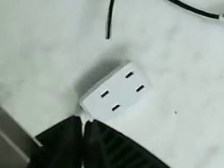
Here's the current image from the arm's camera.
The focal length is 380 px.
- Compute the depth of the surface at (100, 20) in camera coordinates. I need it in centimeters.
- 29cm
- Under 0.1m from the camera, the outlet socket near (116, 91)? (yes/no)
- No
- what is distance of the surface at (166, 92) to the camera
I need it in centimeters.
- 29cm
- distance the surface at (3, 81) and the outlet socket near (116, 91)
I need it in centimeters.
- 8cm
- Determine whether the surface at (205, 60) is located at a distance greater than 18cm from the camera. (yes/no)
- Yes
